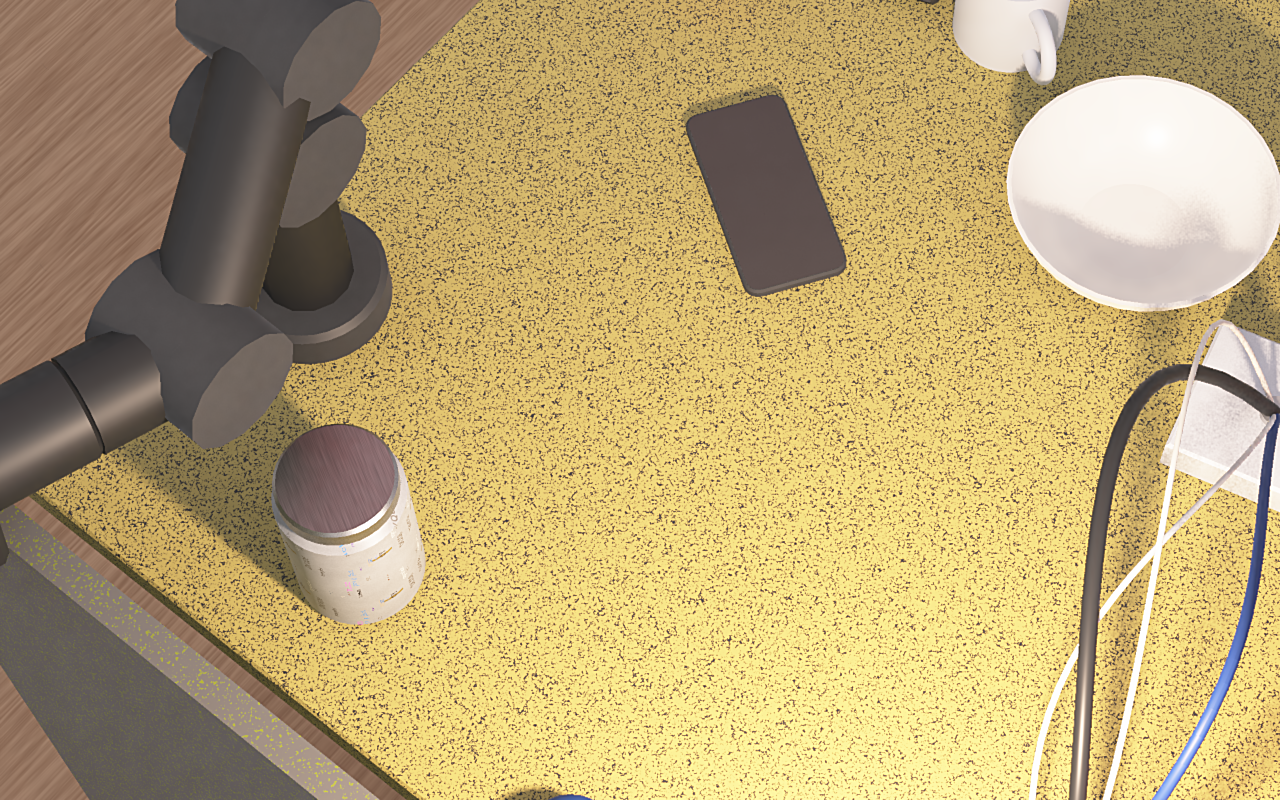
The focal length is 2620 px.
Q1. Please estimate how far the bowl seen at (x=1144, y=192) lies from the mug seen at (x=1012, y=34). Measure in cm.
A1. About 14 centimetres, straight-line.

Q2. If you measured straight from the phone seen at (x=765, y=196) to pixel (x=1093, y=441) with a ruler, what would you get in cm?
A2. 27 centimetres

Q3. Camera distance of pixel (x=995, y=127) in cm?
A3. About 176 centimetres.

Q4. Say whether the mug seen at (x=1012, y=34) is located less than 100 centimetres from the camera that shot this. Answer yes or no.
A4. no

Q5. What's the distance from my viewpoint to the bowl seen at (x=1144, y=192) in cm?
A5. It's about 173 centimetres away.

